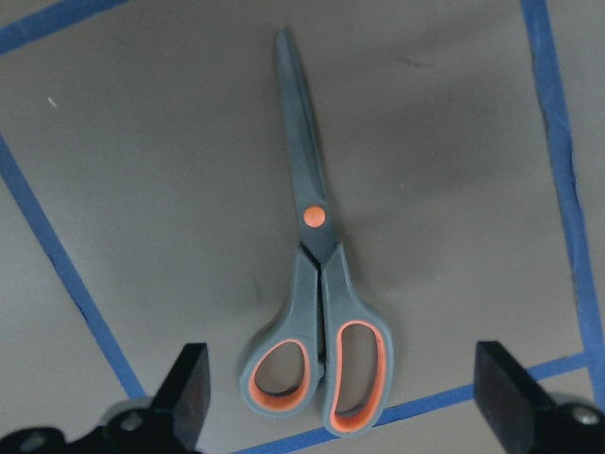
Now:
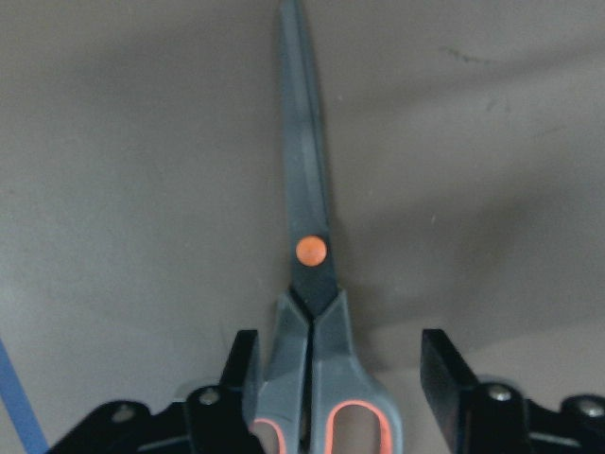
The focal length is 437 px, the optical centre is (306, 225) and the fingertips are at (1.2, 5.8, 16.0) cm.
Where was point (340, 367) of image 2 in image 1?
[342, 298]
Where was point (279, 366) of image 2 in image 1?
[298, 300]
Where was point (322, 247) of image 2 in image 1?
[322, 213]
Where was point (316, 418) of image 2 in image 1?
[328, 336]
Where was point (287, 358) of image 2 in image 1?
[304, 294]
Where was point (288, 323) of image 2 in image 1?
[302, 269]
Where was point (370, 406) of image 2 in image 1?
[366, 323]
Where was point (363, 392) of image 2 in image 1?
[360, 315]
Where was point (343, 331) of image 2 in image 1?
[342, 272]
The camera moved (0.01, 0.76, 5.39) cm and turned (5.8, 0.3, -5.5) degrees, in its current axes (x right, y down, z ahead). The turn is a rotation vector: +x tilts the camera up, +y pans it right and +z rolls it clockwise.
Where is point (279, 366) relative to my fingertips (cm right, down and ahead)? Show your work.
In image 1: (298, 300)
Lens distortion: small
Without the rotation = (298, 300) rotated by (-5.8, -0.3, 5.5) degrees = (286, 345)
Parallax in y = 345 − 366 = -21 px
Pixels from centre = 345 − 225 = 120 px
Depth = (focal length × move down − pixels from centre × move ahead) ÷ parallax = (437 × 0.76 − 120 × 5.39) ÷ (-21) = (332.12 − 646.8) ÷ (-21) = -314.68 ÷ (-21) = 15.0 cm
Right of the camera = (x − centre x) × depth ÷ focal length = (279 − 306) × 15.0 ÷ 437 = -0.9 cm
Down from the camera = (y − centre y) × depth ÷ focal length = (366 − 225) × 15.0 ÷ 437 = 4.8 cm
From the fingertips = (right, down, depth) − fingertips = (-0.9, 4.8, 15.0) − (1.2, 5.8, 16.0) = (-2.1, -1.0, -1.0) cm
Between the fingers? maybe
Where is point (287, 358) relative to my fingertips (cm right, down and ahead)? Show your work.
In image 1: (304, 294)
Lens distortion: small
Without the rotation = (304, 294) rotated by (-5.8, -0.3, 5.5) degrees = (293, 340)
Parallax in y = 340 − 358 = -18 px
Pixels from centre = 340 − 225 = 115 px
Depth = (focal length × move down − pixels from centre × move ahead) ÷ parallax = (437 × 0.76 − 115 × 5.39) ÷ (-18) = (332.12 − 619.85) ÷ (-18) = -287.73 ÷ (-18) = 16.0 cm
Right of the camera = (x − centre x) × depth ÷ focal length = (287 − 306) × 16.0 ÷ 437 = -0.7 cm
Down from the camera = (y − centre y) × depth ÷ focal length = (358 − 225) × 16.0 ÷ 437 = 4.9 cm
From the fingertips = (right, down, depth) − fingertips = (-0.7, 4.9, 16.0) − (1.2, 5.8, 16.0) = (-1.9, -0.9, 0.0) cm
Between the fingers? yes
